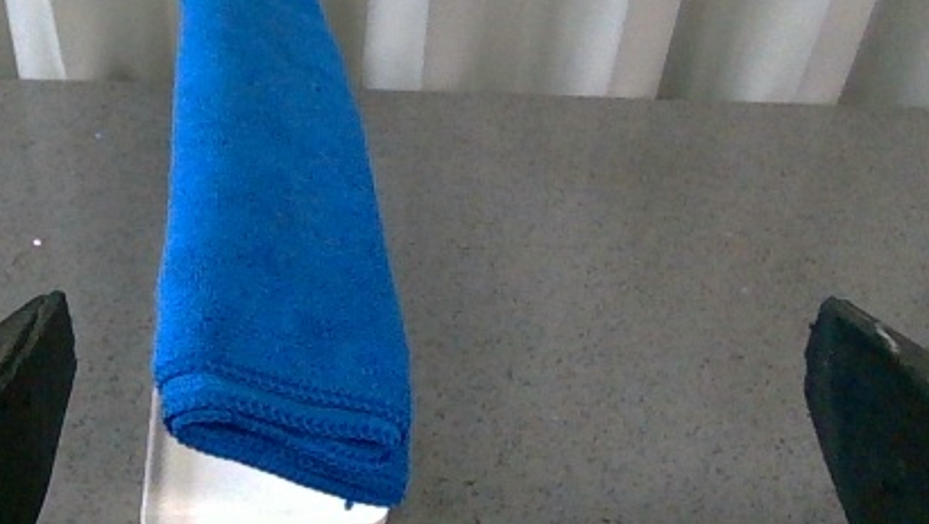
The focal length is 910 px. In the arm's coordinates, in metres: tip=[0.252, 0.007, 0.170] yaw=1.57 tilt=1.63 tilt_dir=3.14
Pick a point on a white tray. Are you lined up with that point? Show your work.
White tray: pixel (236, 504)
Going straight down, the gripper lands: below the picture
Error right in the picture ≈ -0.049 m
Error up in the picture ≈ 0.199 m
Picture right, in the arm's axes = (cos(yaw), sin(yaw)) = (cos(1.57), sin(1.57)) = (0.001, 1.000)
Picture up, in the arm's axes = (-sin(yaw), cos(yaw)) = (-1.000, 0.001)
Move = error right × picture right + error up × picture up = -0.049 × (0.001, 1.000) + 0.199 × (-1.000, 0.001) = (-0.199, -0.049) m
Target = tip + move = (0.252, 0.007) + (-0.199, -0.049) = (0.053, -0.042) m
Distance to move = √((-0.199)² + (-0.049)²) = 0.205 m
Lined up (within 0.02 m)? 0.205 ≥ 0.02, so no
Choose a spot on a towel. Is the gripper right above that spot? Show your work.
Towel: pixel (282, 243)
Going straight down, the gripper lands: below the picture
Error right in the picture ≈ -0.029 m
Error up in the picture ≈ 0.204 m
Picture right, in the arm's axes = (cos(yaw), sin(yaw)) = (cos(1.57), sin(1.57)) = (0.001, 1.000)
Picture up, in the arm's axes = (-sin(yaw), cos(yaw)) = (-1.000, 0.001)
Move = error right × picture right + error up × picture up = -0.029 × (0.001, 1.000) + 0.204 × (-1.000, 0.001) = (-0.204, -0.029) m
Target = tip + move = (0.252, 0.007) + (-0.204, -0.029) = (0.048, -0.022) m
Distance to move = √((-0.204)² + (-0.029)²) = 0.206 m
Lined up (within 0.02 m)? 0.206 ≥ 0.02, so no
